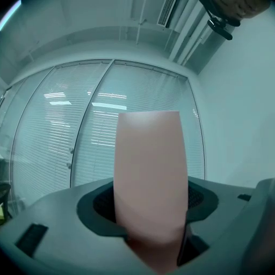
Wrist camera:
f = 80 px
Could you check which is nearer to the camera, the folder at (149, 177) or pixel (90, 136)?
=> The folder at (149, 177)
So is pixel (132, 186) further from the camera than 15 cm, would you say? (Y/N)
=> N
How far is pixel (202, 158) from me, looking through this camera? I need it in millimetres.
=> Approx. 592 mm
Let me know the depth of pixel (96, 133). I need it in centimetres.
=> Approx. 57.6 cm
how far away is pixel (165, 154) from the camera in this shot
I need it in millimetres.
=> Approx. 72 mm
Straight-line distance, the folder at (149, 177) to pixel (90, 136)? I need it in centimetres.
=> Approx. 61.1 cm
